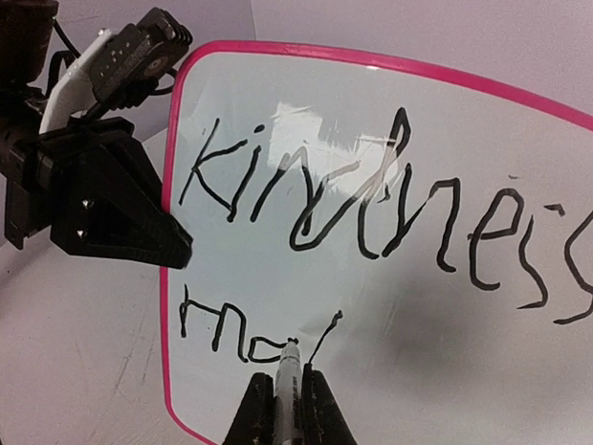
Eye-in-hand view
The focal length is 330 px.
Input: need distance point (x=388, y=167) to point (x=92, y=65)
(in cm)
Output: 15.2 centimetres.
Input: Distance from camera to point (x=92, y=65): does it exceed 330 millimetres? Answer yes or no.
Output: No.
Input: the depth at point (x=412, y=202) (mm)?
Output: 128 millimetres.
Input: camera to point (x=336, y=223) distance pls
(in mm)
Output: 142 millimetres.
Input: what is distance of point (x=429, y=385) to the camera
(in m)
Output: 0.144 metres.
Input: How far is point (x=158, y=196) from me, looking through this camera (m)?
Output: 0.177 metres.
